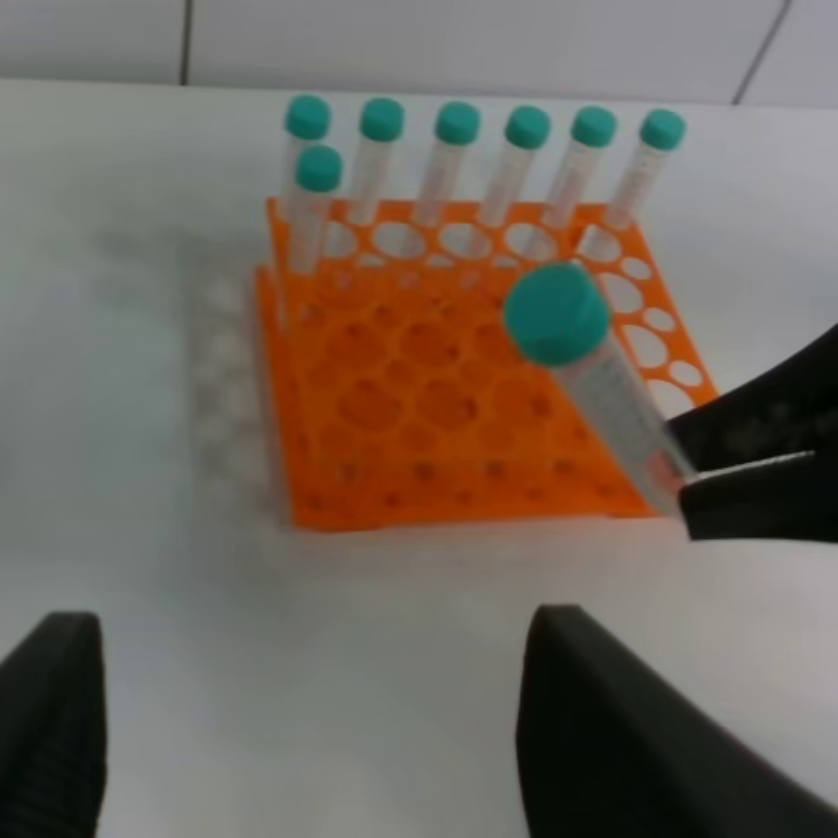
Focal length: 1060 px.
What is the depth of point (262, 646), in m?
0.45
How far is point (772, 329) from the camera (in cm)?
62.8
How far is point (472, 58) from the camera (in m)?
0.71
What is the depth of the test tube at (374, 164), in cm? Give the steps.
Real size ~ 6.3 cm
Opposite edges: (366, 223), (385, 99)
Apparent size = sqrt((385 - 366)**2 + (223 - 99)**2) = 125 px
Depth = focal length * real size / apparent size = 1060 * 6.3 / 125 = 53.4 cm
